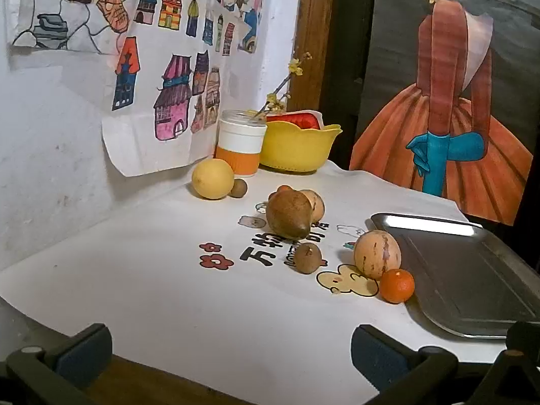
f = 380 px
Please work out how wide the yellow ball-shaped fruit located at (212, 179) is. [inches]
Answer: 2.3 inches
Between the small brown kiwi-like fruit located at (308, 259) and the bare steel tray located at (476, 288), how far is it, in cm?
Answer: 20.5 centimetres
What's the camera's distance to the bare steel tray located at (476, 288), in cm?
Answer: 35.0 centimetres
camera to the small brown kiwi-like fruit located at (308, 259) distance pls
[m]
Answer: 0.342 metres
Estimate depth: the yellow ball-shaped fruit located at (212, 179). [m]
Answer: 0.497 metres
